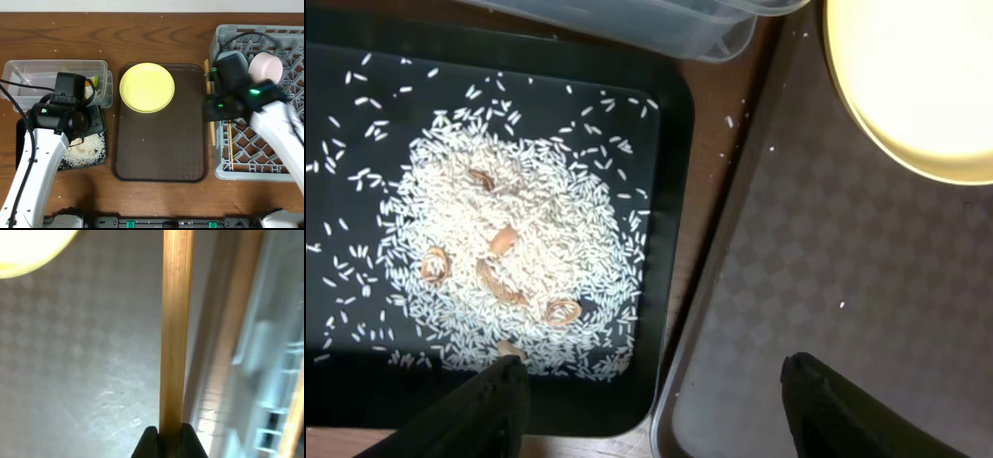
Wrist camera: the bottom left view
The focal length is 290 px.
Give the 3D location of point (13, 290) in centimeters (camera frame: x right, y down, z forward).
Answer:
(-12.2, -4.8, 25.5)

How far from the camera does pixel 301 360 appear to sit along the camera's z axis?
20.5 centimetres

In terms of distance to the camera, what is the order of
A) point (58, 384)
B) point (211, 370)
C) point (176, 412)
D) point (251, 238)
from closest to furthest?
point (176, 412)
point (251, 238)
point (211, 370)
point (58, 384)

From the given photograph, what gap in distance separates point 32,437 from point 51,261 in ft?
0.545

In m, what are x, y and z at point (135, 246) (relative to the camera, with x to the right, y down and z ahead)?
(-0.013, -0.078, 0.229)

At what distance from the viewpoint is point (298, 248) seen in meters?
0.201

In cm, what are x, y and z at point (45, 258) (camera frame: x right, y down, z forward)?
(-8.6, -7.0, 23.5)

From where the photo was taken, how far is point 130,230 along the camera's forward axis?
0.748 ft

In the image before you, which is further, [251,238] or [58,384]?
[58,384]

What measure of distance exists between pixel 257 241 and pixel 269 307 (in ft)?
0.165

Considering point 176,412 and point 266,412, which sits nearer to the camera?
point 176,412

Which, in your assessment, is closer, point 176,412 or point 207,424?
point 176,412

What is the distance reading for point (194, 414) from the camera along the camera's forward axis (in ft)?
0.796

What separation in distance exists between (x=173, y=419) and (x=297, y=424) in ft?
0.536

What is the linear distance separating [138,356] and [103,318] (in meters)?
0.045

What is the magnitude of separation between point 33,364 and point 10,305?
0.186 feet

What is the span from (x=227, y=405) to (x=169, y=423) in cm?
16.5

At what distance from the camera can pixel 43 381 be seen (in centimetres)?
26.5

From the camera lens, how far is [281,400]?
221mm

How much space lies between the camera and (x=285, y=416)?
0.214 meters

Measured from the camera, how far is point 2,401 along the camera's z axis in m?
0.276

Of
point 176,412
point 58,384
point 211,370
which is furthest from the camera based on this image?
point 58,384

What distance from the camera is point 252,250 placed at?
213mm
